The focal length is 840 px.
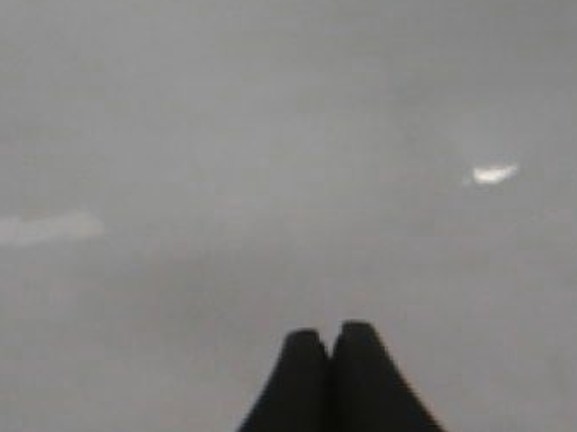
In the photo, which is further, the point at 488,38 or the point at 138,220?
the point at 138,220

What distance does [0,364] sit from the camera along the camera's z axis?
9.58 inches

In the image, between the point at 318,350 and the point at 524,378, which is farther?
the point at 524,378

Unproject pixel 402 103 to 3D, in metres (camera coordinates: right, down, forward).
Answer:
(0.027, -0.027, 0.198)

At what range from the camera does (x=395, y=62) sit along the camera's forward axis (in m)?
0.198

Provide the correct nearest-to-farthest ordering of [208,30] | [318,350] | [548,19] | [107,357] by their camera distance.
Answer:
[318,350], [548,19], [208,30], [107,357]

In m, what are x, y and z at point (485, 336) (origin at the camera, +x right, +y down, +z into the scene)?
(0.047, 0.029, 0.199)

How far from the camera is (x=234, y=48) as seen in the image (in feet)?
0.690

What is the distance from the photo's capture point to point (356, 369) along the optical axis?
100 millimetres

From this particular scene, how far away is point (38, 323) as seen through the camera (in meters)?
0.238

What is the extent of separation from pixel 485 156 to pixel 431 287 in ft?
0.111

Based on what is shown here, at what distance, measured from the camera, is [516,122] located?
191 millimetres

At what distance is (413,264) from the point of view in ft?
0.664

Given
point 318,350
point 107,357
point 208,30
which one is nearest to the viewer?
point 318,350

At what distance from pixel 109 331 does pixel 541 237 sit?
0.381 feet

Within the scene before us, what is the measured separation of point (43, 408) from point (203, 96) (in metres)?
0.098

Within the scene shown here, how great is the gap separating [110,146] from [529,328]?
11.6 cm

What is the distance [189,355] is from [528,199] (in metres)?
0.096

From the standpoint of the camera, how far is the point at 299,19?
0.670 feet

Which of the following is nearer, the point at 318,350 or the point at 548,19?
the point at 318,350

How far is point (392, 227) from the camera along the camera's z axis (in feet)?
0.666

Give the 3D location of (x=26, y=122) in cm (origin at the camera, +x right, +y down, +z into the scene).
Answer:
(-7.1, -2.6, 23.2)

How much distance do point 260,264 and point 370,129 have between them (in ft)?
0.147
